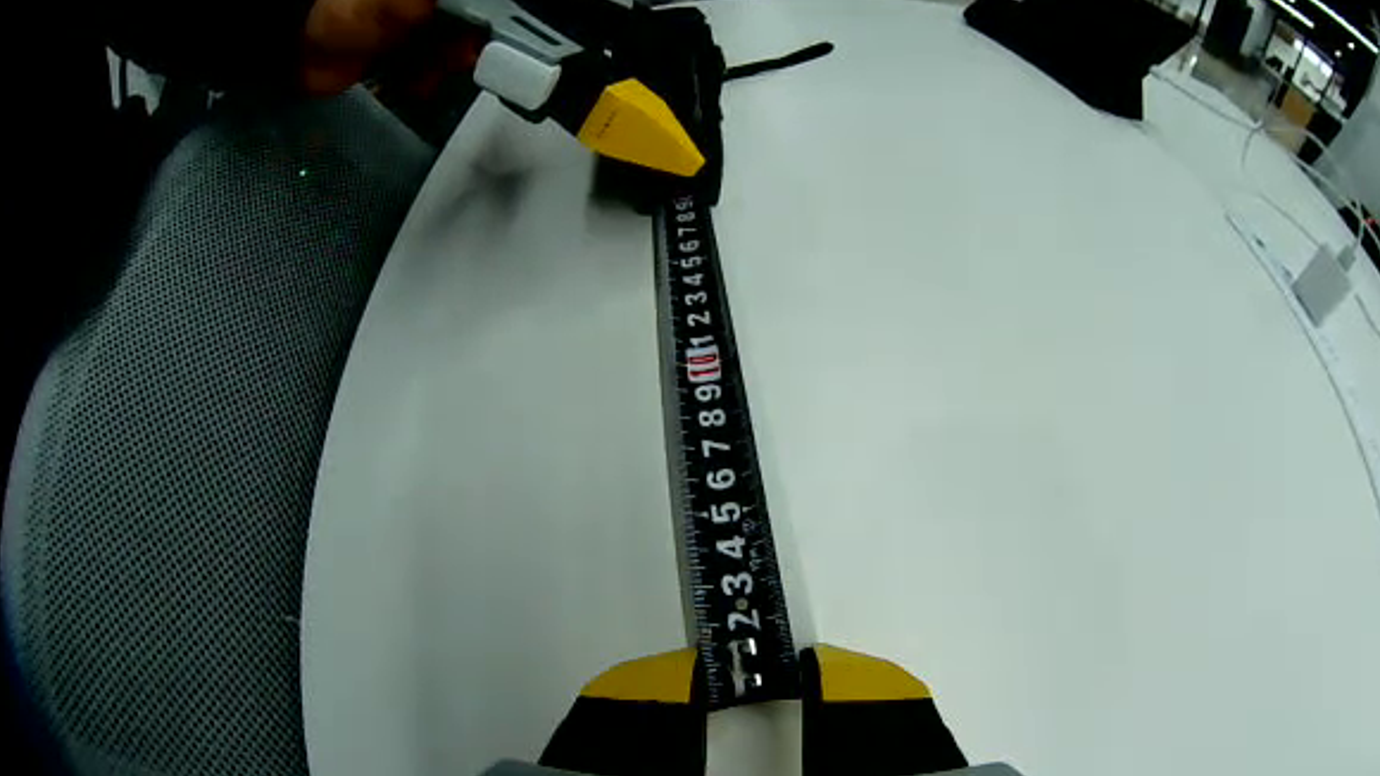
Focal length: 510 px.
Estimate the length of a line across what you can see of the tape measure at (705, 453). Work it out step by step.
Actual size ≈ 2.5 cm
Endpoints: (669, 460), (753, 444)
Size in the image = √((753 - 669)² + (460 - 444)²) = 86 px
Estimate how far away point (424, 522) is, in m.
0.145
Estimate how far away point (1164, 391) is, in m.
0.161
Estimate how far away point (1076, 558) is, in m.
0.133
